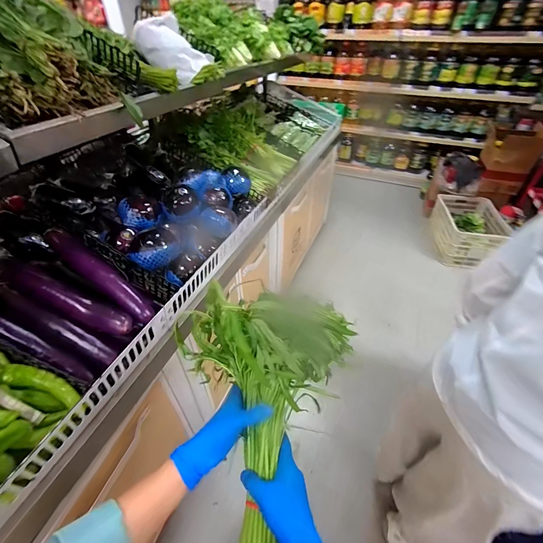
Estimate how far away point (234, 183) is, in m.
1.07
